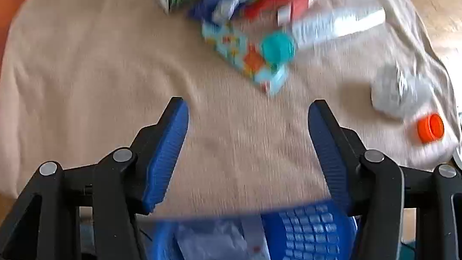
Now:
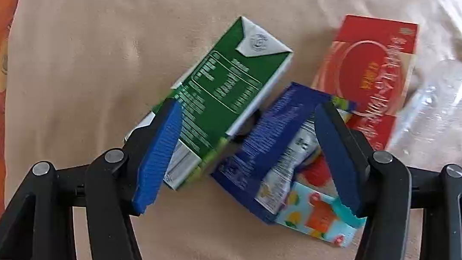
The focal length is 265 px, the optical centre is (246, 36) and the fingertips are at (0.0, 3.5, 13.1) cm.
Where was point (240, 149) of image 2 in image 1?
[203, 1]
